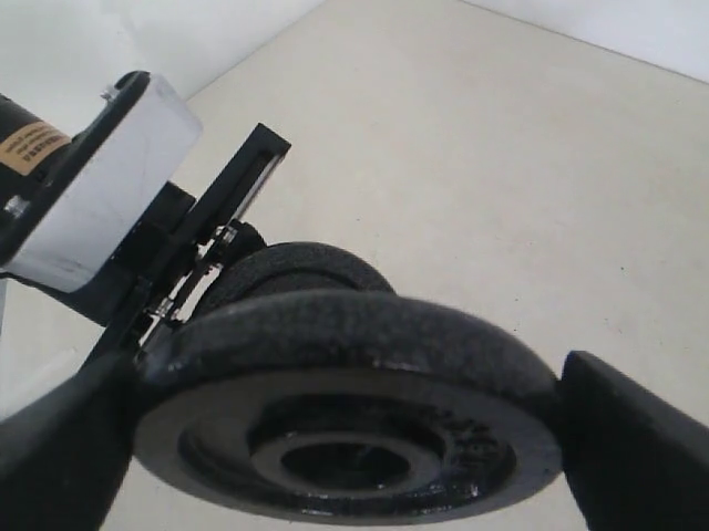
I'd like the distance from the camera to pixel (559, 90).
51.8 centimeters
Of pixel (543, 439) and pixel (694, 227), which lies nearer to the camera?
pixel (543, 439)
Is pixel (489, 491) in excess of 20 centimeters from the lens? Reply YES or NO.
NO
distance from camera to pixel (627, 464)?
8.6 centimeters
